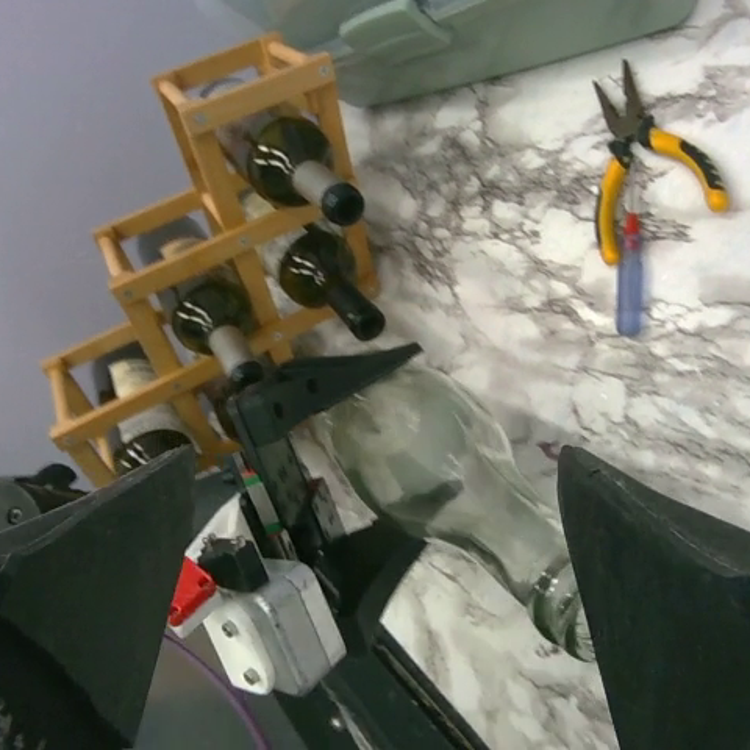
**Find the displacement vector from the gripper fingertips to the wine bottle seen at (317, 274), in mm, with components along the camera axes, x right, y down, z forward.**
-67, -113, 393

